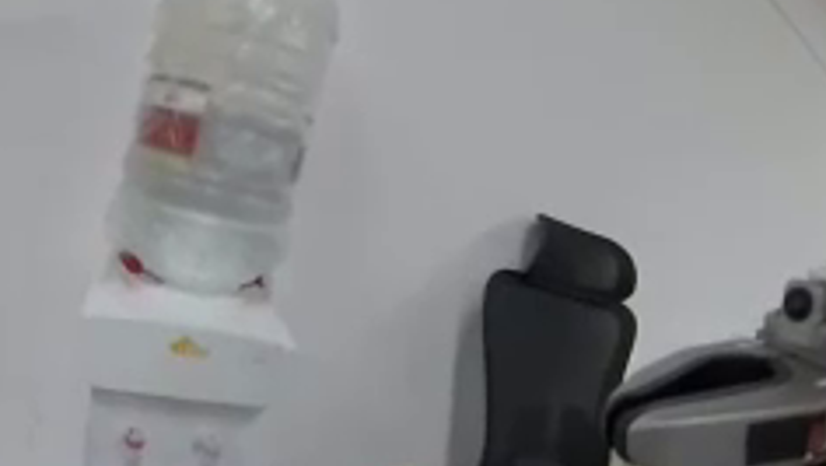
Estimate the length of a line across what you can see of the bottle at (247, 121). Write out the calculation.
Actual span ≈ 23.8 cm
Edges: (141, 95), (307, 136)
Span in the image = √((307 - 141)² + (136 - 95)²) = 171 px
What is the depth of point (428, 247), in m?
1.113
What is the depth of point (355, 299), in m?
1.072
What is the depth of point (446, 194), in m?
1.103
